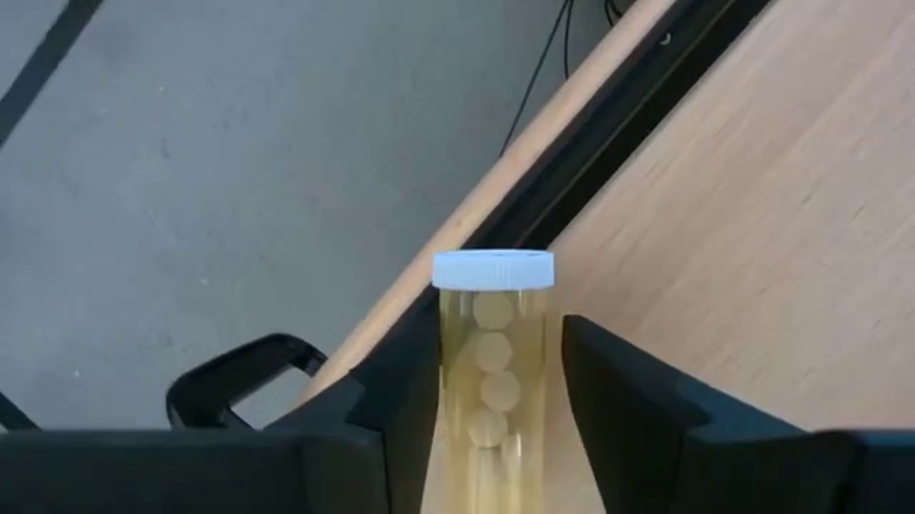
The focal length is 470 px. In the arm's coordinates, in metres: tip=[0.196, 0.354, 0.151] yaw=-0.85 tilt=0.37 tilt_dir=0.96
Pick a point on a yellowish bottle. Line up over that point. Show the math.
Yellowish bottle: pixel (492, 374)
Where the gripper would land: (503, 342)
Offset right in the image ≈ -0.002 m
Offset up in the image ≈ -0.004 m
Image right, in the arm's axes = (cos(yaw), sin(yaw)) = (cos(-0.85), sin(-0.85)) = (0.660, -0.751)
Image up, in the arm's axes = (-sin(yaw), cos(yaw)) = (0.751, 0.660)
Move = offset right × image right + offset up × image up = -0.002 × (0.660, -0.751) + (-0.004) × (0.751, 0.660) = (-0.004, -0.001) m
Goal = tip + move = (0.196, 0.354) + (-0.004, -0.001) = (0.192, 0.353) m
Distance to move = √((-0.004)² + (-0.001)²) = 0.004 m
Lined up before the move (within 0.02 m)? 0.004 < 0.02, so yes
